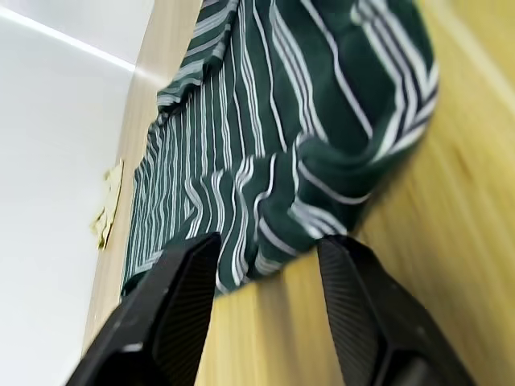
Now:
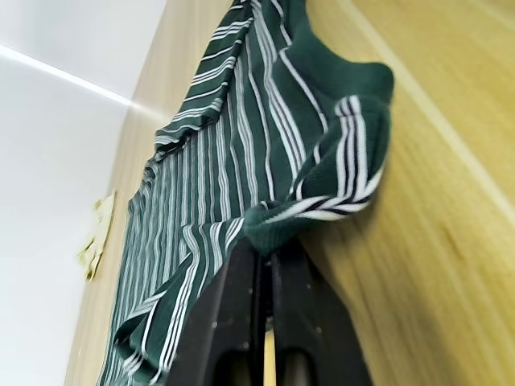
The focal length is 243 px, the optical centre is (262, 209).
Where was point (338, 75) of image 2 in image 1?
out of view
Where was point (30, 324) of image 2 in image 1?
[50, 288]
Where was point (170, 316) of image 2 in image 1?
hidden
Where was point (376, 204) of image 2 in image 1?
moved
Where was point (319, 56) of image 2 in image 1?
out of view
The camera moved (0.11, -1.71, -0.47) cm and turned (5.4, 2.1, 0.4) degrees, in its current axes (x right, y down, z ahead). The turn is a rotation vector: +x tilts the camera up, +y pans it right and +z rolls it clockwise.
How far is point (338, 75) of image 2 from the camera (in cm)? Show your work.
Same point in image 1: out of view, so can't triangulate
Depth by eye ≈ 9.2 cm
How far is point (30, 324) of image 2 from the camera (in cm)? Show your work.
Same point in image 1: (50, 288)
Lens distortion: small
Without the rotation = (50, 288) rotated by (-5.4, -2.1, -0.4) degrees = (26, 319)
Disparity in y = 319 − 324 = -5 px, too small to triangulate
Depth by eye ≈ 54.8 cm
